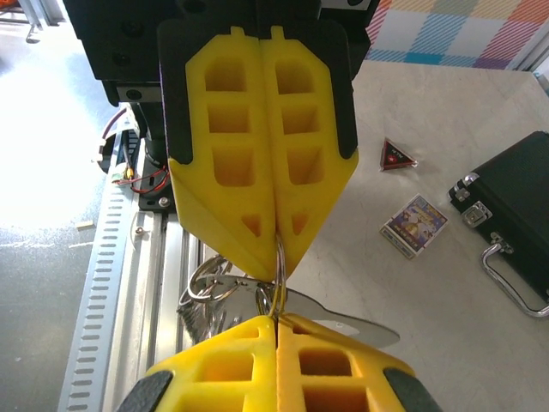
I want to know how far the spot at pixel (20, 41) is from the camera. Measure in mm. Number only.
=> 580
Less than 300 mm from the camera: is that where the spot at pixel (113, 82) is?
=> Yes
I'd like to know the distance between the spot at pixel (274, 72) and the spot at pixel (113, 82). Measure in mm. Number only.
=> 68
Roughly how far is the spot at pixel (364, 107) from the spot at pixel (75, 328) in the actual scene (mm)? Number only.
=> 554
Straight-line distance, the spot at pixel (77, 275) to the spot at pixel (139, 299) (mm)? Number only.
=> 80
